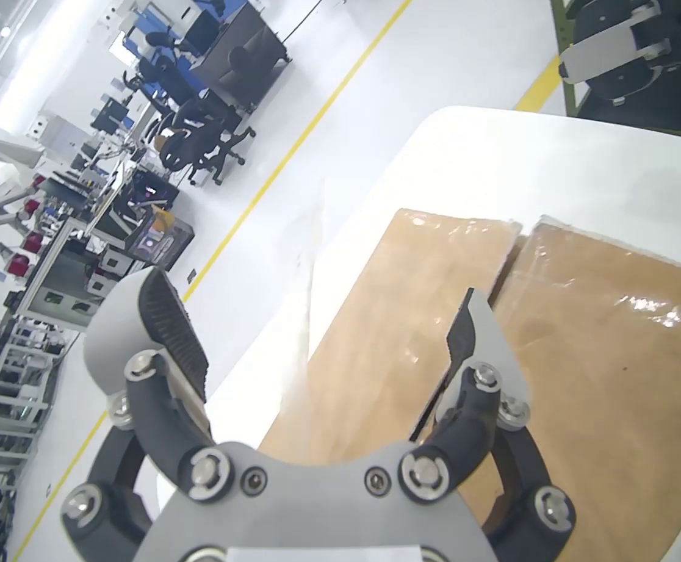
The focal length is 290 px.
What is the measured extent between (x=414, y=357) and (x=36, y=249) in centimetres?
417.2

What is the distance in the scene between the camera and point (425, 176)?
0.504 m

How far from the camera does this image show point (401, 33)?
192.7 centimetres

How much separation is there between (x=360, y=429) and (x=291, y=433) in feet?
0.247

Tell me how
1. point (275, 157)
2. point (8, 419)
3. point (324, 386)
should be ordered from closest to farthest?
1. point (324, 386)
2. point (275, 157)
3. point (8, 419)

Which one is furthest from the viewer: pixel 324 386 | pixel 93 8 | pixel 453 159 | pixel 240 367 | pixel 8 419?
pixel 93 8

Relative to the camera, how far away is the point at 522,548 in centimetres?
6.0

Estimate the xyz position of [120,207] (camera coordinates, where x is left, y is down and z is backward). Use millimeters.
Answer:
(2059, -691, -2511)

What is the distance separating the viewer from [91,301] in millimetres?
2768

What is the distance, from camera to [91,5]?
4033mm

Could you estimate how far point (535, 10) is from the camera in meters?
1.311

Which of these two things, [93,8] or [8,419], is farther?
[93,8]

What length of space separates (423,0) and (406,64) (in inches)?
27.39

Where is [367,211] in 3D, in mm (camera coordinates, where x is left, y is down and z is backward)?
(-51, -131, -552)

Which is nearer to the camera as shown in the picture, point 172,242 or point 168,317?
point 168,317

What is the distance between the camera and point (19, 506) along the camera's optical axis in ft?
8.825

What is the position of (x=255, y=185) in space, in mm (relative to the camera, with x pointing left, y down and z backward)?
(675, -762, -2265)

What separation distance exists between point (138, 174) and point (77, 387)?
2.495 m

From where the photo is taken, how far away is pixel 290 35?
133.50 inches

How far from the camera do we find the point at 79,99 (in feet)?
14.599

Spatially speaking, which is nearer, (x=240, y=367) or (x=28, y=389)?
(x=240, y=367)

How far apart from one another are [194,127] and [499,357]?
10.608ft

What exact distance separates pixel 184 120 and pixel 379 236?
2.839m
